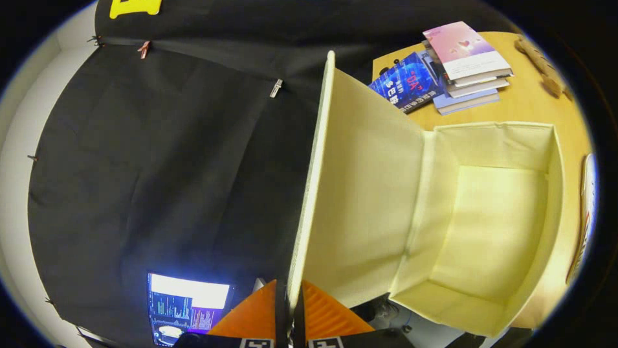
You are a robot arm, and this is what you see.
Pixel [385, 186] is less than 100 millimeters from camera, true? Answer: no
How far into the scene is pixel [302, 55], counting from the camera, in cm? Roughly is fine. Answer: around 80 centimeters
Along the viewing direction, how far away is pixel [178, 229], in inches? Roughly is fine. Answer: around 27 inches
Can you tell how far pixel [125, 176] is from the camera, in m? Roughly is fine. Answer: around 0.58 meters
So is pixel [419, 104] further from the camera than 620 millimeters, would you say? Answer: no
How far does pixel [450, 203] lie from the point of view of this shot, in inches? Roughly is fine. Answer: around 13 inches
